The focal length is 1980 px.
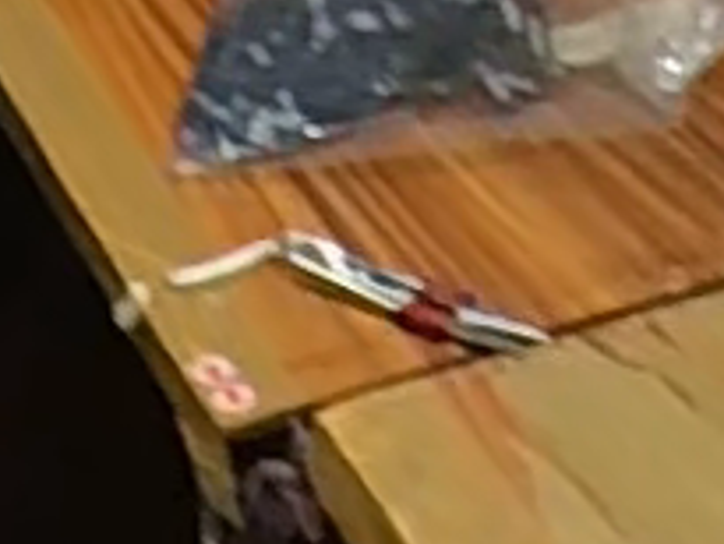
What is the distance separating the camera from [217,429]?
0.678 metres

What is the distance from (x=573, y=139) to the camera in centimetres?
81.1

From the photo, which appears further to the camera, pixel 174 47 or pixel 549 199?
pixel 174 47

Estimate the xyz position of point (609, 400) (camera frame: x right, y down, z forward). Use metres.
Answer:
(0.083, 0.043, 0.661)

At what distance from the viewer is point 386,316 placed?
71.3 cm

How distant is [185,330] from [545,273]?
0.135 metres

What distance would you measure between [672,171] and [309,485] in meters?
0.228

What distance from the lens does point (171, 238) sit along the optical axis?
743 millimetres

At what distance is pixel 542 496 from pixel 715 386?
3.32 inches

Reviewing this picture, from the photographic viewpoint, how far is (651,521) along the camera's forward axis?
0.617 m

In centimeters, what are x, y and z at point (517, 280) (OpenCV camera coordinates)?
(5.7, 0.3, 72.8)

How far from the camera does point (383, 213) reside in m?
0.764

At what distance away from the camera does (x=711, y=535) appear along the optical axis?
2.014ft

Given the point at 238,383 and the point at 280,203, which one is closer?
the point at 238,383

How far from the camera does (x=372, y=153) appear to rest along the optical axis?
2.602 ft

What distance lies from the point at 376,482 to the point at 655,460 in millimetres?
91

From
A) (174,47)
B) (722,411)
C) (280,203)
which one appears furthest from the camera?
(174,47)

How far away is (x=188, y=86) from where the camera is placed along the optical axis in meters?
0.818

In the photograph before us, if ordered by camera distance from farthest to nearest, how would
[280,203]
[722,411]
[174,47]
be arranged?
[174,47]
[280,203]
[722,411]

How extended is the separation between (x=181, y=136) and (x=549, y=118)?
0.152 metres

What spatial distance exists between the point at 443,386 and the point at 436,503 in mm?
61

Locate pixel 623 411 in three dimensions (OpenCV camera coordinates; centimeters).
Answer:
(8.7, 4.6, 65.7)
